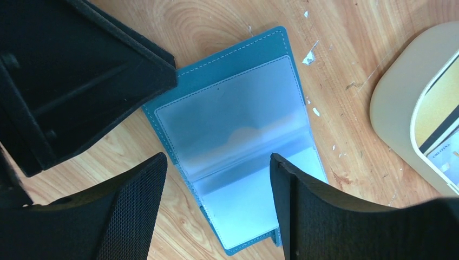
The forward distance from the fingertips along the tool axis to the card holder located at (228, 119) is 2.4 cm.
The TCP must translate sideways to align with the card holder, by 0.7 cm to the right.
